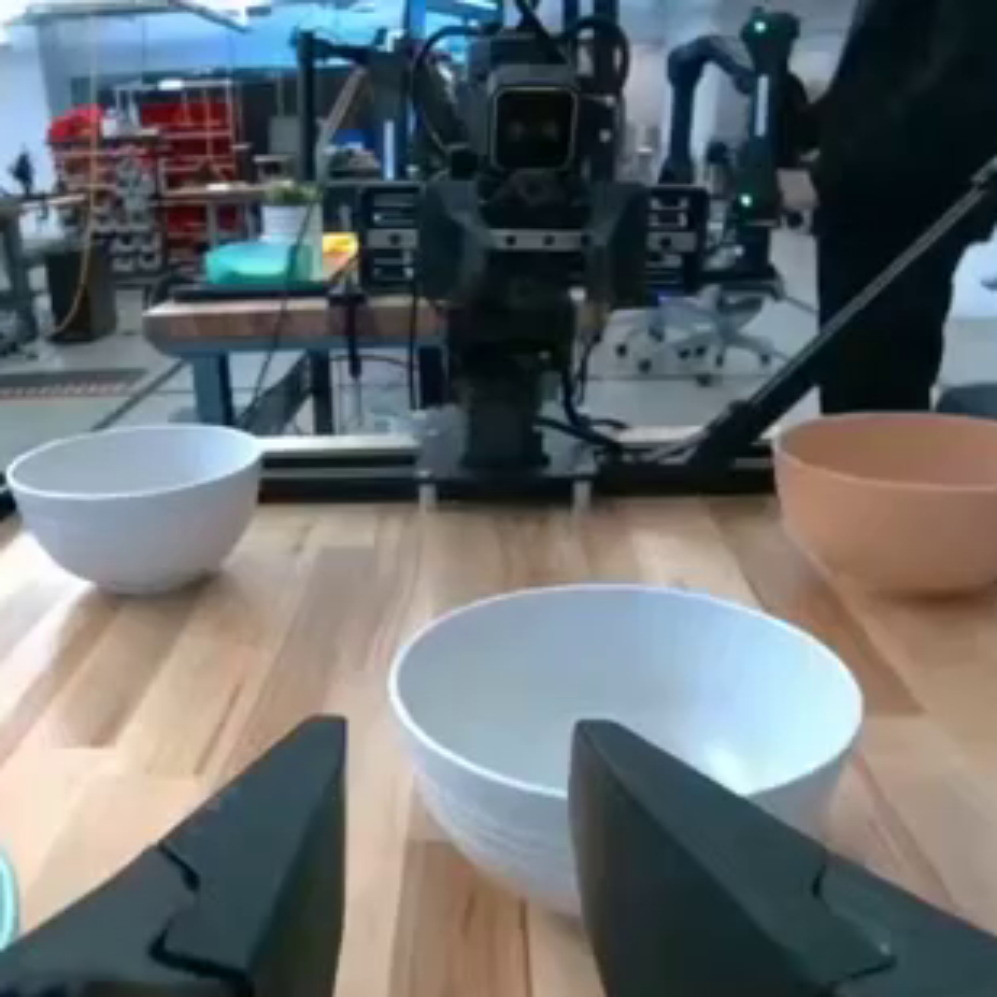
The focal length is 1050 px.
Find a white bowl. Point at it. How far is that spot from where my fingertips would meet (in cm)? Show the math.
Where the fingertips would meet: pixel (478, 772), depth ≈ 11.0 cm
White bowl: pixel (656, 659), depth ≈ 42.8 cm
Forward = object depth − fingertip depth = 42.8 − 11.0 = 31.8 cm
Right of the fingertips ≈ 10.2 cm
Down from the fingertips ≈ 1.0 cm
Straight-line distance = √(forward² + right² + down²) = √(31.8² + 10.2² + 1.0²) = 33.4 cm
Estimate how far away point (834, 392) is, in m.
0.762
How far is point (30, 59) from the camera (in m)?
4.971
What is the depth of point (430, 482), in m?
0.743
